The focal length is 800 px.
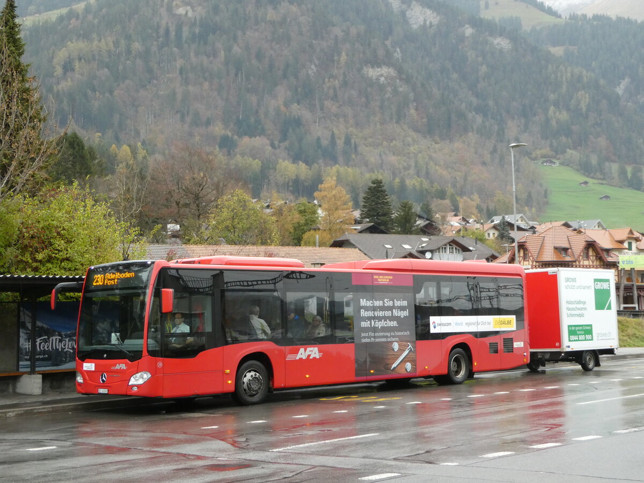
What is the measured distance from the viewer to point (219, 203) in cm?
6938

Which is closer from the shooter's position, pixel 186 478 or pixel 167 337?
pixel 186 478

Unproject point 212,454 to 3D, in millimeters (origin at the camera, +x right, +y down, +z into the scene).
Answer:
(-1442, 2817, 10539)

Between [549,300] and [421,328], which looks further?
[549,300]

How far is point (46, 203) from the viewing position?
24.1 m

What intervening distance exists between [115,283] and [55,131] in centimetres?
953

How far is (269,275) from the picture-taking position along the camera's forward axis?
1758 centimetres

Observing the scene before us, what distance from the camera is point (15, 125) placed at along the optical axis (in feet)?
77.9

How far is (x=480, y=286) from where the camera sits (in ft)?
72.9

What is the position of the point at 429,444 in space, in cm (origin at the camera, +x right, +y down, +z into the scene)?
(150, 282, 1112)

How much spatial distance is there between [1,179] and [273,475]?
1740cm

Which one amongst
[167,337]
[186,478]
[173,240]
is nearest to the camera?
[186,478]

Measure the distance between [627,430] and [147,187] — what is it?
192ft

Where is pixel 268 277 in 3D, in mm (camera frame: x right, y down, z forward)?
(-1185, 796, 17531)

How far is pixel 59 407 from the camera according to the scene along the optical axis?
16.8 meters

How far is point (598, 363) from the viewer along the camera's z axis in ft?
86.9

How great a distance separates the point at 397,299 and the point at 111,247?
29.5ft

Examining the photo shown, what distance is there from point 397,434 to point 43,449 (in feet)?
16.9

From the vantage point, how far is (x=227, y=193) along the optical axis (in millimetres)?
76125

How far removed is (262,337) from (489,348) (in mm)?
7873

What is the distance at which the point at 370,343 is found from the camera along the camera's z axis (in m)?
19.4

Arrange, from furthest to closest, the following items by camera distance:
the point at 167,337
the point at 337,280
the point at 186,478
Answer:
the point at 337,280 > the point at 167,337 > the point at 186,478

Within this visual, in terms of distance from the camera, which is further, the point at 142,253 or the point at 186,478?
the point at 142,253
